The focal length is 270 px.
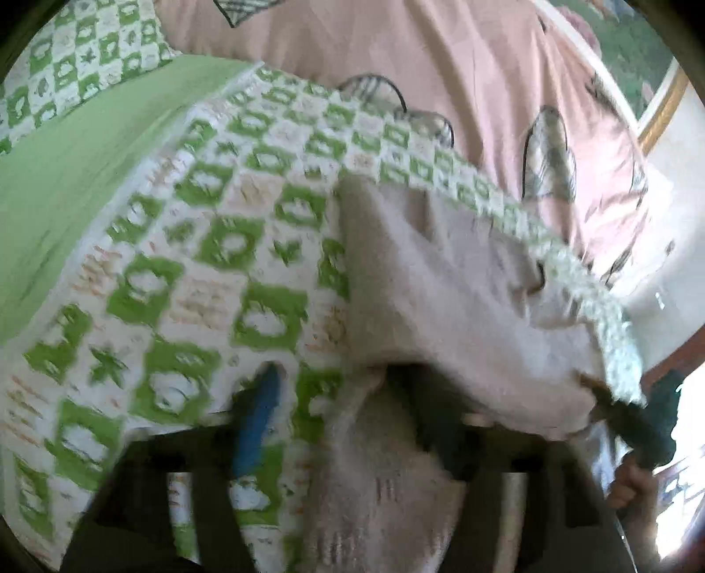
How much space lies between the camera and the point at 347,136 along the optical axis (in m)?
0.28

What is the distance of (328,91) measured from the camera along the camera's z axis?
1.009 feet

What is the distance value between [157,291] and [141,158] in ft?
0.43

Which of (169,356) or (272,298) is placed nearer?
(169,356)

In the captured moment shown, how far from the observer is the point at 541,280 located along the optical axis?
12.41 inches

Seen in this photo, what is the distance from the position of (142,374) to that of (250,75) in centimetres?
36.9

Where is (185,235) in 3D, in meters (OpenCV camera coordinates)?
(-0.105, -0.040, 0.152)

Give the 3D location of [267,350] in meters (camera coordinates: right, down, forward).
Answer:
(-0.043, 0.029, 0.141)

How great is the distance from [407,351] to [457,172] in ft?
1.11

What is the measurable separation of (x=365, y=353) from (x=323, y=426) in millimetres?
45

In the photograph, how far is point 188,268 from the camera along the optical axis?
0.14m

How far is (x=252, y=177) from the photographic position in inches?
7.66

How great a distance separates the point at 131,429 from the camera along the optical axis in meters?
0.09

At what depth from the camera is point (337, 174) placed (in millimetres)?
237

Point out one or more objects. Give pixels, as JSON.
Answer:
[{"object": "garment", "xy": [441, 300]}, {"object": "plain green sheet", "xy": [66, 176]}]

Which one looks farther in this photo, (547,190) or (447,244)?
(547,190)

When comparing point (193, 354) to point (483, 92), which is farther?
point (483, 92)

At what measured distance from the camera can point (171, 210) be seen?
15.5 cm
